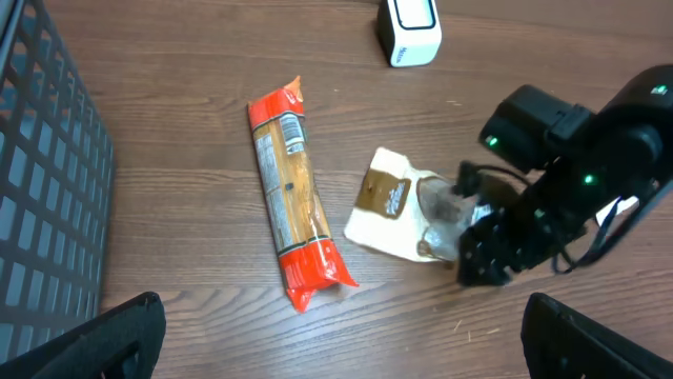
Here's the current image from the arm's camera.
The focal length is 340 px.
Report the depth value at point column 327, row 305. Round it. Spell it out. Forty-two centimetres
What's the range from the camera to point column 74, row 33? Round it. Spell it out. Fifty-two centimetres
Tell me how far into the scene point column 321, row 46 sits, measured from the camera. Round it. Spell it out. Sixty centimetres
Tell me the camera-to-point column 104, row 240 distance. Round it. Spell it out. Thirty-eight centimetres
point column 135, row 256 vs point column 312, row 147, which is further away Point column 312, row 147
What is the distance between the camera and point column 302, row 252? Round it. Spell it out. Forty centimetres
